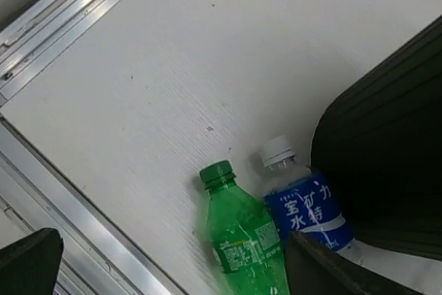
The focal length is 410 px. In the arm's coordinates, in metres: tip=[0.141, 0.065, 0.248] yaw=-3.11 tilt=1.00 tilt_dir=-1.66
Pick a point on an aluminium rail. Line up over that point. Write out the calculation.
Aluminium rail: at (100, 272)
Spot straight below the gripper: (135, 236)
Gap right in the picture ≈ -0.032 m
Gap up in the picture ≈ -0.034 m
Picture right, in the arm's axes = (cos(yaw), sin(yaw)) = (cos(-3.11), sin(-3.11)) = (-1.000, -0.032)
Picture up, in the arm's axes = (-sin(yaw), cos(yaw)) = (0.032, -1.000)
Move = gap right × picture right + gap up × picture up = -0.032 × (-1.000, -0.032) + (-0.034) × (0.032, -1.000) = (0.031, 0.035) m
Goal = tip + move = (0.141, 0.065) + (0.031, 0.035) = (0.172, 0.100) m
Length of the move = √(0.031² + 0.035²) = 0.047 m
Lined up before moving (within 0.02 m)? 0.047 ≥ 0.02, so no
